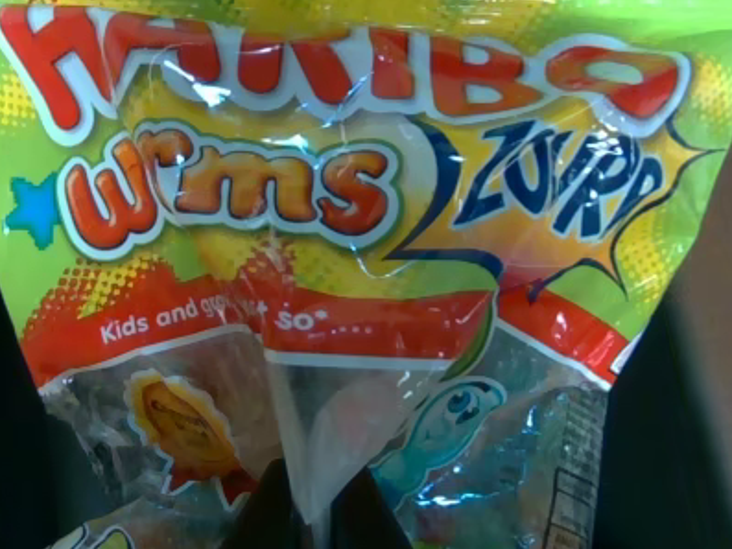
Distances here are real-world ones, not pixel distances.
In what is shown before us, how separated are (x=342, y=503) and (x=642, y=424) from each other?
228mm

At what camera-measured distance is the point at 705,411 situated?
278 millimetres

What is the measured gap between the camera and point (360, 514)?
0.239 ft

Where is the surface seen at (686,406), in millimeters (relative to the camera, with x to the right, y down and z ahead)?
(141, 58, 276)

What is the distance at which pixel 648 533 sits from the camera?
25.4 centimetres

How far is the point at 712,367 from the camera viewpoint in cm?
28.6

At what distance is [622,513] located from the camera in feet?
0.830

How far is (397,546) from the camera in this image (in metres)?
0.066

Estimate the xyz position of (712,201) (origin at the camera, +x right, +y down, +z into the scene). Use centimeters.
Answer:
(17.1, -3.6, 31.2)

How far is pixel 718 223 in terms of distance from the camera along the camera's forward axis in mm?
310

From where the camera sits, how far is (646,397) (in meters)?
0.271

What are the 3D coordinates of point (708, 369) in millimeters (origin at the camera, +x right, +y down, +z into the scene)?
(155, 43, 285)

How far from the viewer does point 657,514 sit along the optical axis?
25.7cm
